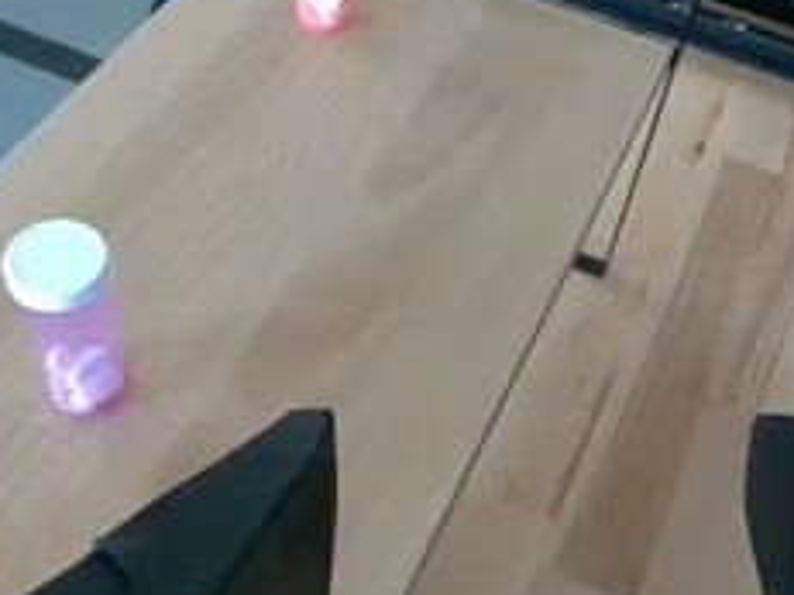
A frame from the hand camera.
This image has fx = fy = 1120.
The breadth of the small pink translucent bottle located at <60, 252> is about 0.022m.
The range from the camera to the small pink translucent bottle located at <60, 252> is 0.293m.
